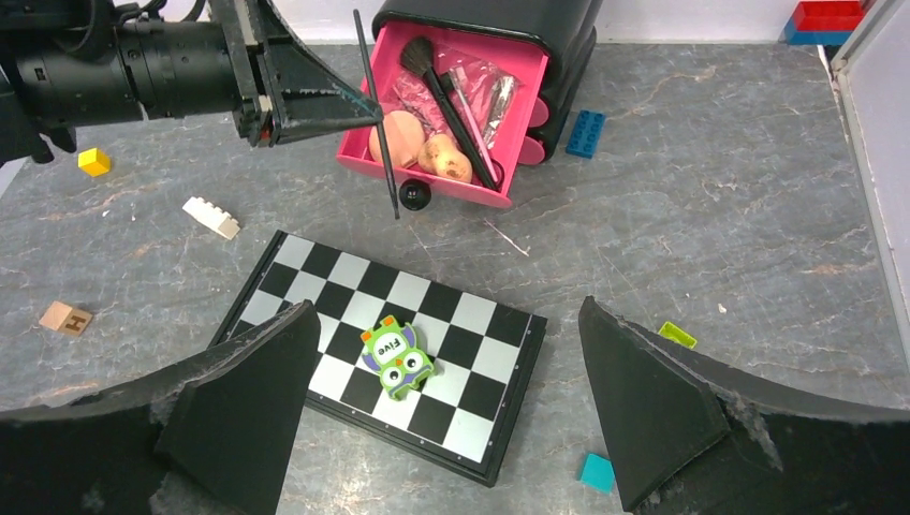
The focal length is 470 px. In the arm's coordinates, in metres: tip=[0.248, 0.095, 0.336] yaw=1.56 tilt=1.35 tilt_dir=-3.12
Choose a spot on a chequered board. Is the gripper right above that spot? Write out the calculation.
Chequered board: pixel (450, 423)
Where the gripper would land: (498, 424)
Error right in the image: about -0.042 m
Error up in the image: about 0.002 m
Image right, in the arm's axes = (cos(yaw), sin(yaw)) = (cos(1.56), sin(1.56)) = (0.011, 1.000)
Image up, in the arm's axes = (-sin(yaw), cos(yaw)) = (-1.000, 0.011)
Move = error right * image right + error up * image up = -0.042 * (0.011, 1.000) + 0.002 * (-1.000, 0.011) = (-0.002, -0.042) m
Target = tip + move = (0.248, 0.095) + (-0.002, -0.042) = (0.246, 0.053) m
Length of the move = sqrt((-0.002)^2 + (-0.042)^2) = 0.042 m
Lined up (within 0.02 m)? 0.042 >= 0.02, so no
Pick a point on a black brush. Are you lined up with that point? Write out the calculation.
Black brush: pixel (419, 50)
Where the gripper would land: (498, 424)
Error right in the image: about -0.058 m
Error up in the image: about 0.340 m
Image right, in the arm's axes = (cos(yaw), sin(yaw)) = (cos(1.56), sin(1.56)) = (0.011, 1.000)
Image up, in the arm's axes = (-sin(yaw), cos(yaw)) = (-1.000, 0.011)
Move = error right * image right + error up * image up = -0.058 * (0.011, 1.000) + 0.340 * (-1.000, 0.011) = (-0.341, -0.054) m
Target = tip + move = (0.248, 0.095) + (-0.341, -0.054) = (-0.093, 0.041) m
Length of the move = sqrt((-0.341)^2 + (-0.054)^2) = 0.345 m
Lined up (within 0.02 m)? 0.345 >= 0.02, so no
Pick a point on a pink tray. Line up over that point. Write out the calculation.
Pink tray: pixel (516, 56)
Where the gripper would land: (498, 424)
Error right in the image: about 0.038 m
Error up in the image: about 0.316 m
Image right, in the arm's axes = (cos(yaw), sin(yaw)) = (cos(1.56), sin(1.56)) = (0.011, 1.000)
Image up, in the arm's axes = (-sin(yaw), cos(yaw)) = (-1.000, 0.011)
Move = error right * image right + error up * image up = 0.038 * (0.011, 1.000) + 0.316 * (-1.000, 0.011) = (-0.316, 0.041) m
Target = tip + move = (0.248, 0.095) + (-0.316, 0.041) = (-0.068, 0.136) m
Length of the move = sqrt((-0.316)^2 + 0.041^2) = 0.319 m
Lined up already (within 0.02 m)? 0.319 >= 0.02, so no
